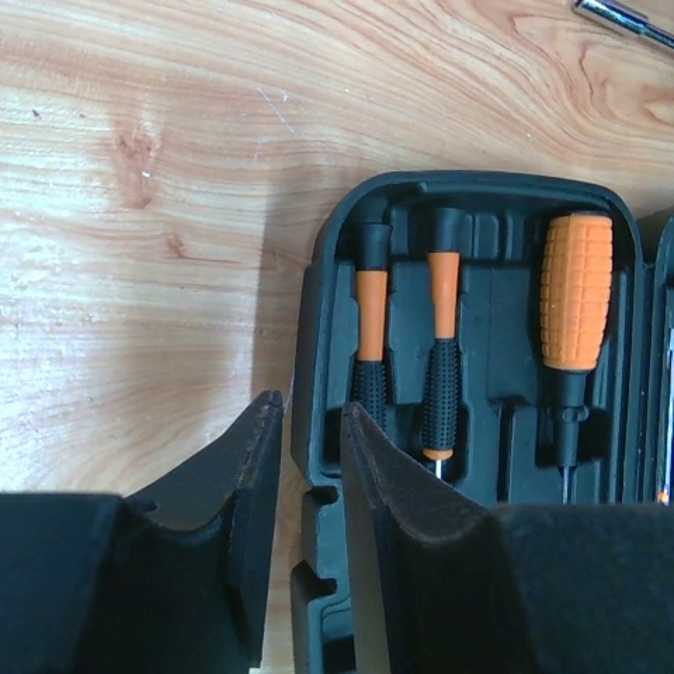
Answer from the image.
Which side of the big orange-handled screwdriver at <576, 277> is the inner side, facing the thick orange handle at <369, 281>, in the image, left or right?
Left

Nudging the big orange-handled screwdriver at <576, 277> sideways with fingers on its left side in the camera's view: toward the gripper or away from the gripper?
Away from the gripper

